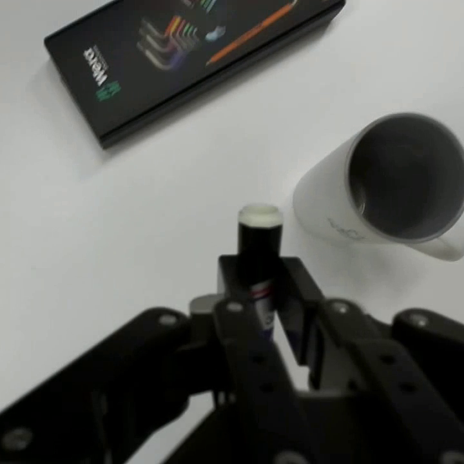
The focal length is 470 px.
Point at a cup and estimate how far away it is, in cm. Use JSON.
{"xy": [383, 194], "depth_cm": 39.5}
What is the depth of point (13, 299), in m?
0.407
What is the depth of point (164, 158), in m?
0.422
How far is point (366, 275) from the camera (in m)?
0.431
